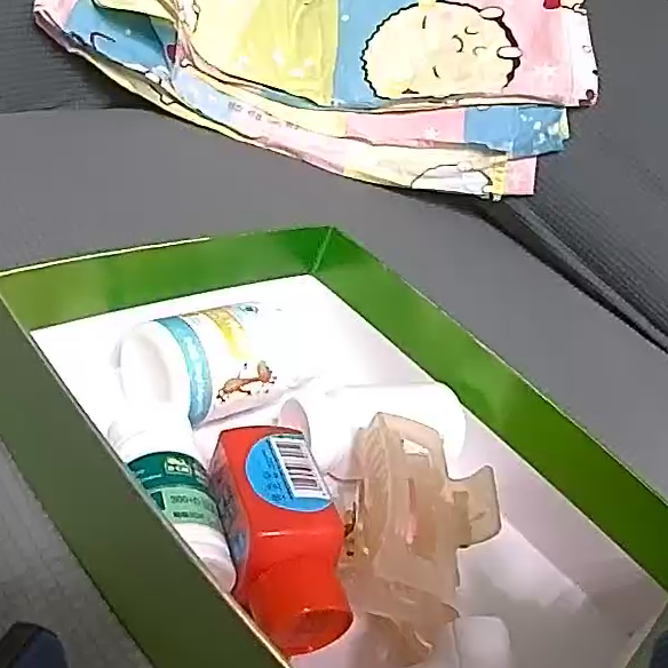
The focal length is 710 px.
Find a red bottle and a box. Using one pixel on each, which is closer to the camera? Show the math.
Red bottle: pixel (284, 530), depth ≈ 23.1 cm
Box: pixel (627, 561), depth ≈ 32.2 cm
Compare the depths: 23.1 < 32.2
Closer to the camera: red bottle
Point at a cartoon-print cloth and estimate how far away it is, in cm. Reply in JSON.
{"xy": [405, 39], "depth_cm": 65.3}
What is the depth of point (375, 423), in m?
0.287
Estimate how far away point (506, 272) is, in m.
0.626
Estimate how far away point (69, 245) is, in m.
0.403
